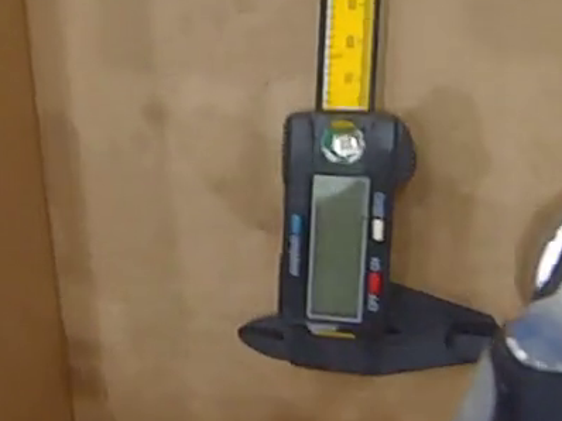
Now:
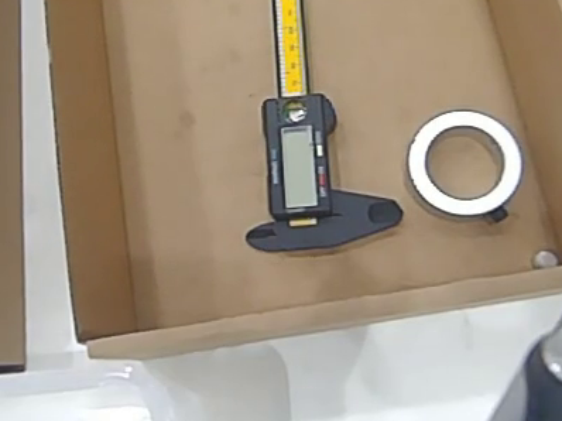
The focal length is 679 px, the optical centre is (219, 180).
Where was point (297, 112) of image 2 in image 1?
[346, 142]
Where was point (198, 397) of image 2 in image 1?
out of view
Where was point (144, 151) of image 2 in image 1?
[85, 162]
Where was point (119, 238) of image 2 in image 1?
[43, 310]
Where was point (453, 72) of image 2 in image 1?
out of view
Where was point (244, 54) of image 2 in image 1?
out of view
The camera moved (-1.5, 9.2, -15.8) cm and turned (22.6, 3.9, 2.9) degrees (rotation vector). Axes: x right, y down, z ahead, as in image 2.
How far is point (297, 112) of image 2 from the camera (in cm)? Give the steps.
Match in image 1: (346, 142)
Lens distortion: small
Without the rotation = (346, 142) rotated by (-22.6, -3.9, -2.9) degrees = (309, 412)
Disparity in y = 412 − 112 = 300 px
Pixels from centre = 412 − 180 = 232 px
Depth = (focal length × move down − pixels from centre × move ahead) / disparity = (679 × 9.2 − 232 × (-15.8)) / 300 = (6246.8 − (-3665.6)) / 300 = 9912.4 / 300 = 33.0 cm
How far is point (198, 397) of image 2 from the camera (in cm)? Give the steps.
Match in image 1: out of view, so can't triangulate
Depth ≈ 31.5 cm
